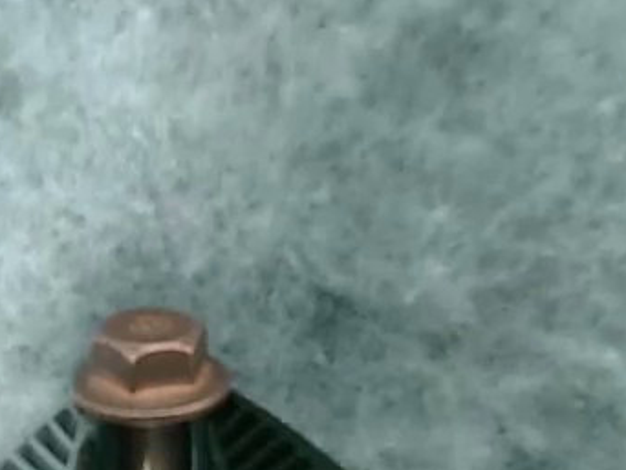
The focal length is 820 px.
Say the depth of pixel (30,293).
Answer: Maybe 12.5 cm.
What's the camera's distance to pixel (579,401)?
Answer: Somewhere near 14.2 cm.
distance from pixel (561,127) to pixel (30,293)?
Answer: It comes to 8.8 cm.
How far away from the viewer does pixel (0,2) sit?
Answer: Around 12.3 cm.
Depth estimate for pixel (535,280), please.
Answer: Pixel (535,280) sits about 14.0 cm away.
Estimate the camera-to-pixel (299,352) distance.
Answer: It's about 13.3 cm away.
